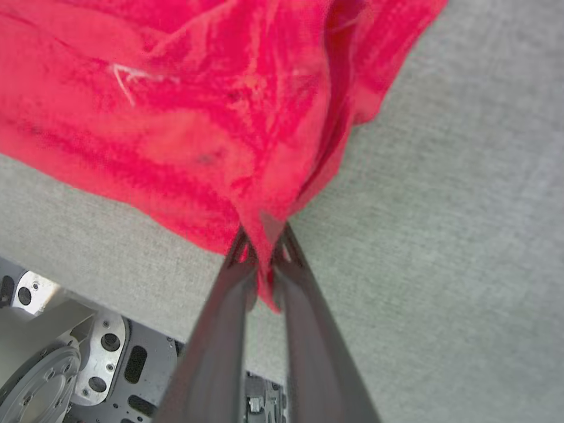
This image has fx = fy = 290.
How much distance separates the camera from pixel (445, 264) (centimetres)? approximately 11.4 centimeters
Let me know the depth of pixel (159, 128). (in centimetres) approximately 10.9 centimeters
From this vantage point, how far off is pixel (27, 64) (centimetres)? approximately 10.6 centimeters
